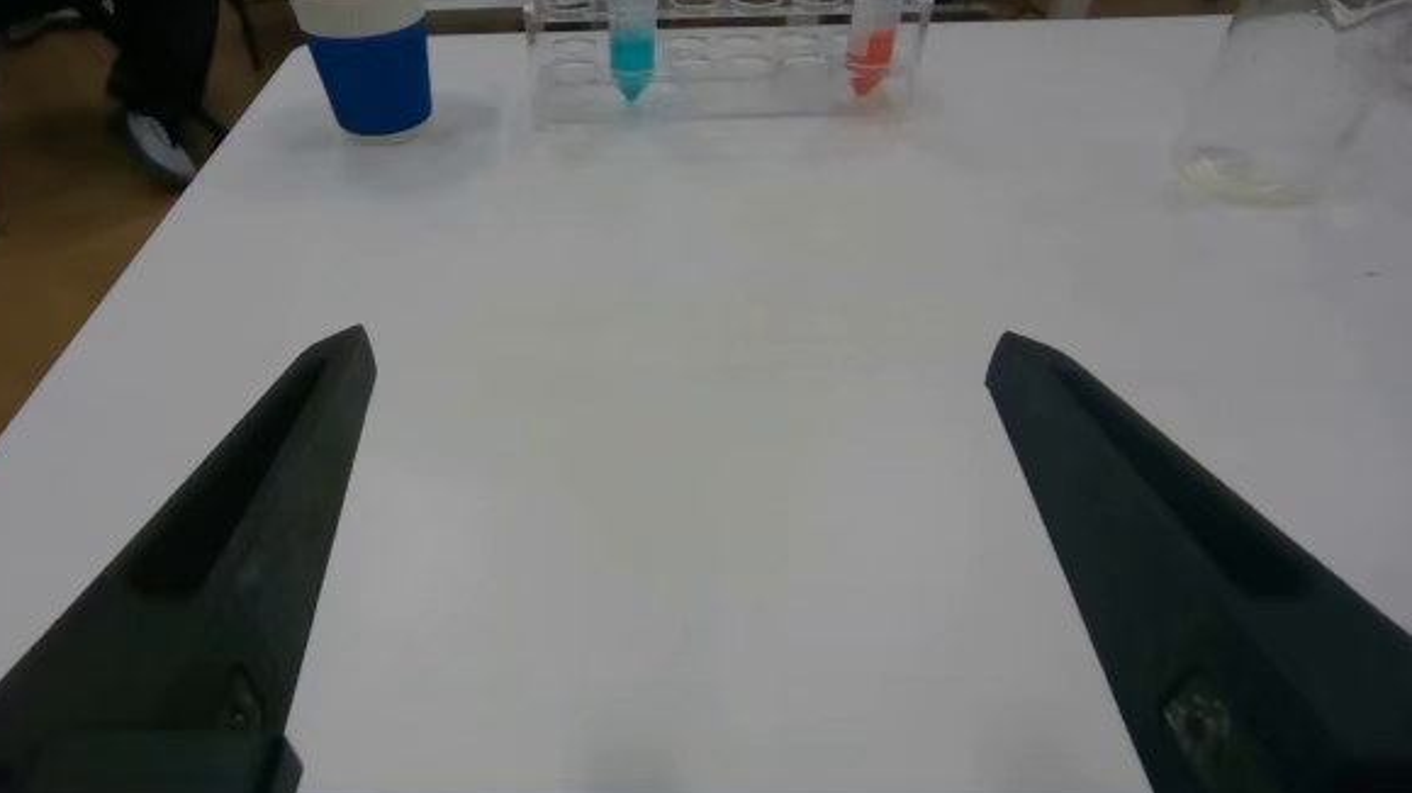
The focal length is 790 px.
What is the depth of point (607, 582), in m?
0.257
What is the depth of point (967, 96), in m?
0.522
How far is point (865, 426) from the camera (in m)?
0.306
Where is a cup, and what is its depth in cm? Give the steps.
Position in the image: (380, 74)
Endpoints: (313, 51), (425, 46)
Size in pixels = sqrt((425 - 313)**2 + (51 - 46)**2) = 112 px
Actual size ~ 6.2 cm
Depth = focal length * actual size / size in pixels = 790 * 6.2 / 112 = 43.7 cm
